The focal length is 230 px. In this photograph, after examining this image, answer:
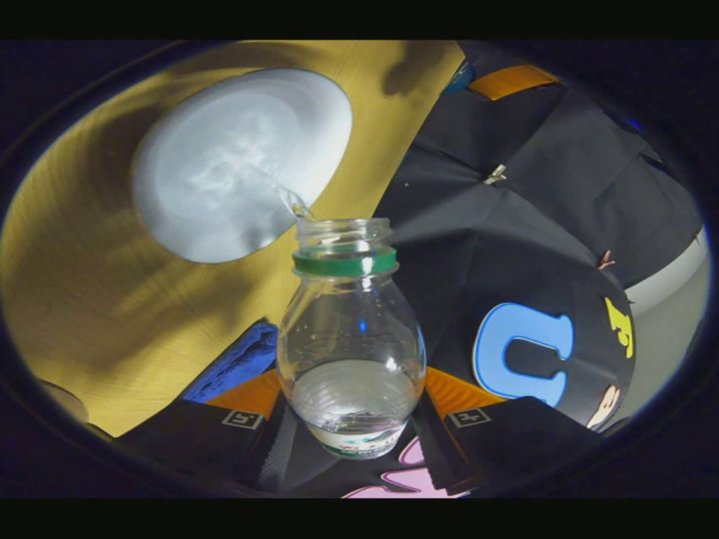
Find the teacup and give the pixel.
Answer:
(239,165)

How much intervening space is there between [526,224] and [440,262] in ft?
1.03

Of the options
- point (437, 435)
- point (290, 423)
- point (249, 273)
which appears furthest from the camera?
point (249, 273)

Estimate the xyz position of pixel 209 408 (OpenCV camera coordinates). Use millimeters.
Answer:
(-64, 65, 60)

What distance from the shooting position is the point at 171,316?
0.11 m

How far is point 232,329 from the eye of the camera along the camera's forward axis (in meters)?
0.21

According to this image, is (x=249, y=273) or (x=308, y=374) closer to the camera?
(x=308, y=374)

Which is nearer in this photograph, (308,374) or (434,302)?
(308,374)

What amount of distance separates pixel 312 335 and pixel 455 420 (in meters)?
0.07

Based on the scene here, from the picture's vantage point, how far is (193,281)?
0.400 ft

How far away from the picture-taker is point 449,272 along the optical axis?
53.1 cm

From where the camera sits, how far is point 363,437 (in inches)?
3.11

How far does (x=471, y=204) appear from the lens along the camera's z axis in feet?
1.88

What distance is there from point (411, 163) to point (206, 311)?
0.72m

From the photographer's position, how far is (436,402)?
8.2 centimetres

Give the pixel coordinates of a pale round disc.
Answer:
(58,397)

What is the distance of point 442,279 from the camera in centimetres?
53.0

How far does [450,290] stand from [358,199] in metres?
0.32

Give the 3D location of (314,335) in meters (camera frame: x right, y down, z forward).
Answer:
(-0.017, 0.028, 0.083)

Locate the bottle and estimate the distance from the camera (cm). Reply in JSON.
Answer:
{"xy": [351, 337], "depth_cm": 8.1}
